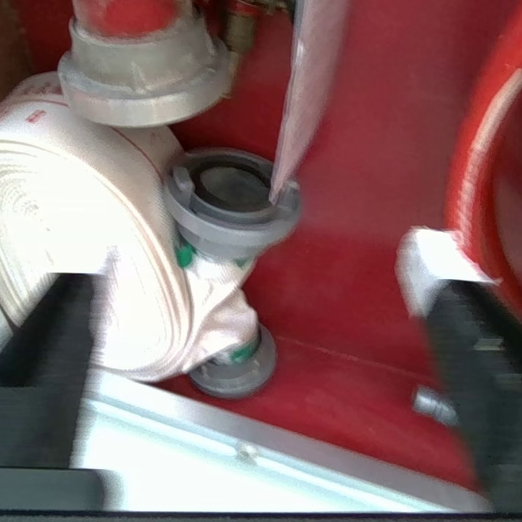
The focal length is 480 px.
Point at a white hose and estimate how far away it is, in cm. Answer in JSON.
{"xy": [53, 176], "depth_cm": 32.9}
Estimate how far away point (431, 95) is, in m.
0.326
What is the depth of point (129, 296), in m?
0.403
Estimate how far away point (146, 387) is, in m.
0.469
